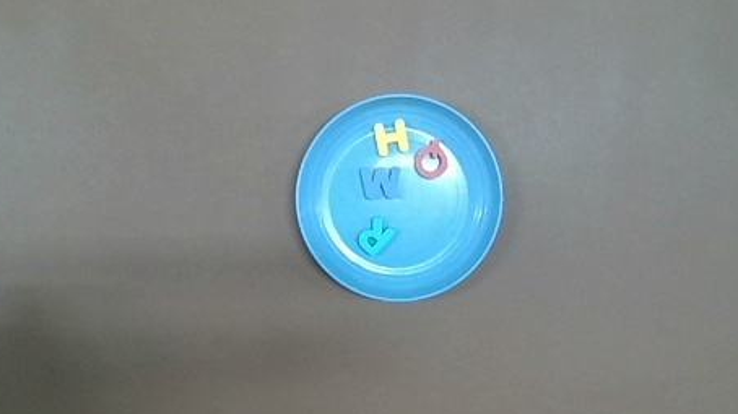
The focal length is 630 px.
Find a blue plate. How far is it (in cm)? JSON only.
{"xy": [400, 187], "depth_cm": 61.7}
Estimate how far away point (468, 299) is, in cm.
63.4
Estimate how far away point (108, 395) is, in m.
0.65
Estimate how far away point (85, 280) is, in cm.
63.8
